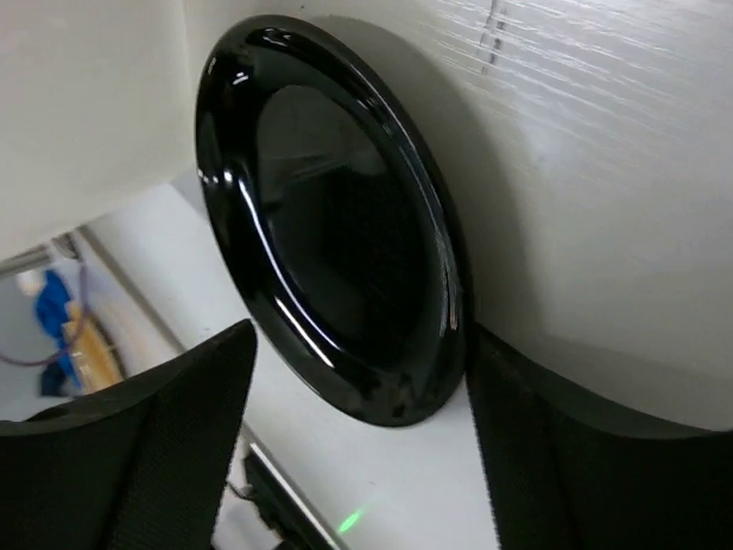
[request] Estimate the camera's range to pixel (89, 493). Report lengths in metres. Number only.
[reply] 0.067
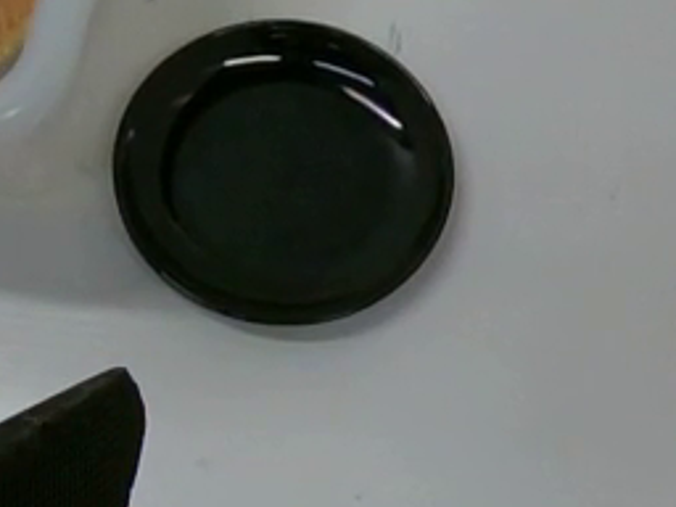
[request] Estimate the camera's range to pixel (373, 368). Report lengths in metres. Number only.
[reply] 0.456
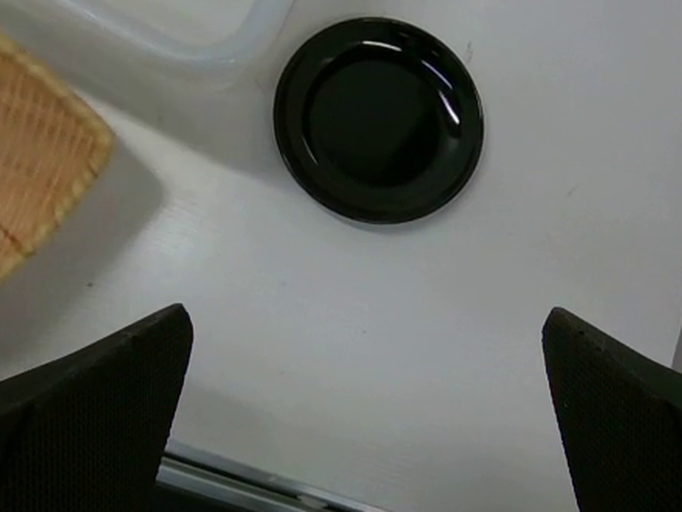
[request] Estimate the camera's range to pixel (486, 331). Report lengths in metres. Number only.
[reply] 0.433
